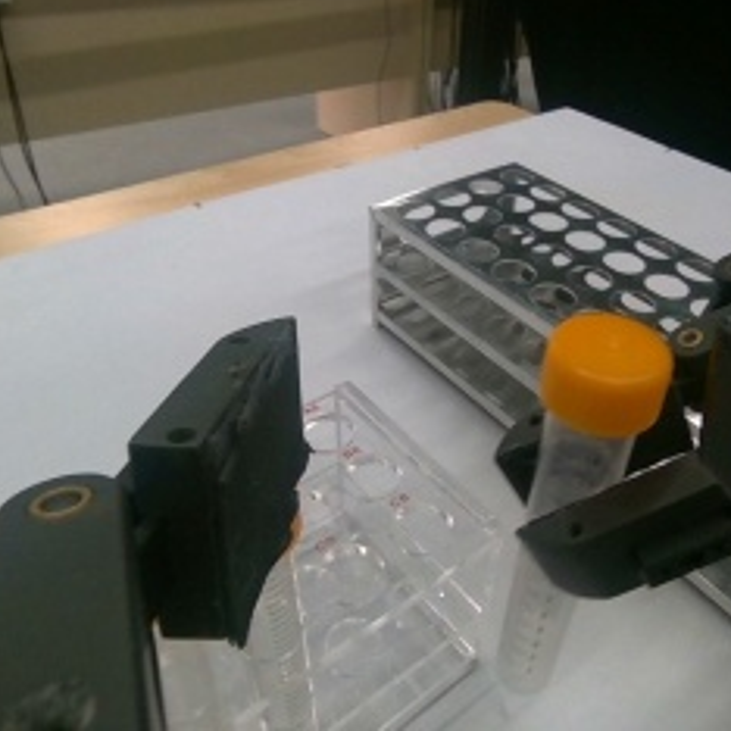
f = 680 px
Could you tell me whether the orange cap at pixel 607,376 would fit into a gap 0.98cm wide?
No.
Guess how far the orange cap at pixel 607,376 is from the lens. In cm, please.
Around 10.7cm.
